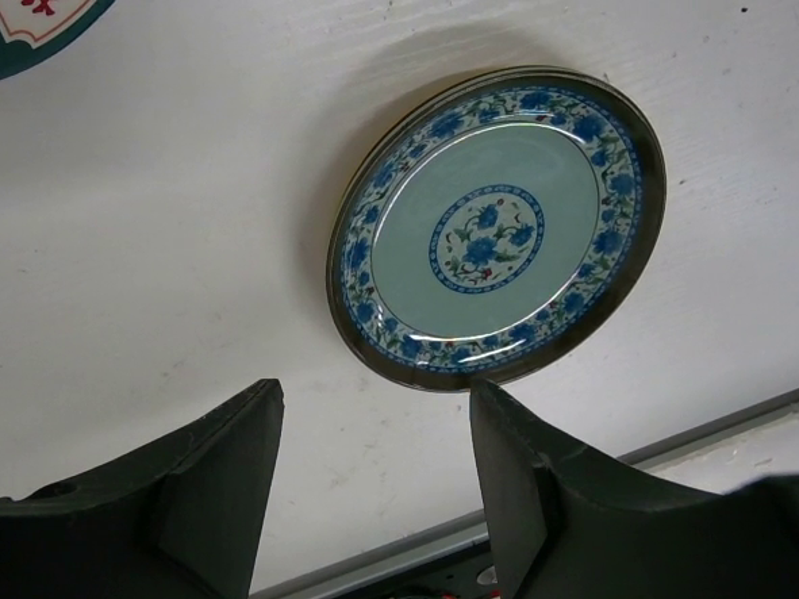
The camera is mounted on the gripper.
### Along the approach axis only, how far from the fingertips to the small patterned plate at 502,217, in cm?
Around 9.8 centimeters.

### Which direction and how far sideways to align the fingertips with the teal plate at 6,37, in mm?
100 millimeters left.

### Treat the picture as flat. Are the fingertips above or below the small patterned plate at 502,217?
Below.

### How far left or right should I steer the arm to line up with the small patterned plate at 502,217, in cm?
5.3 centimeters right.

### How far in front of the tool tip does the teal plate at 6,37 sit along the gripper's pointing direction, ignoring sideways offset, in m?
Around 0.072 meters.

